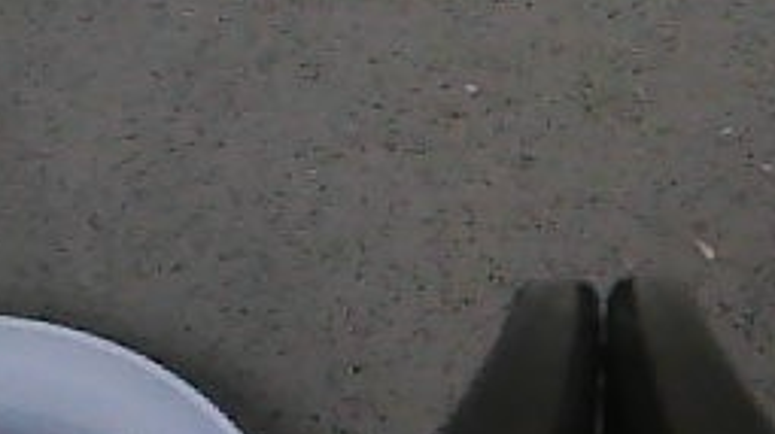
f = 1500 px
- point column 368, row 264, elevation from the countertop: 0.000 m
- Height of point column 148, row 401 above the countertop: 0.026 m
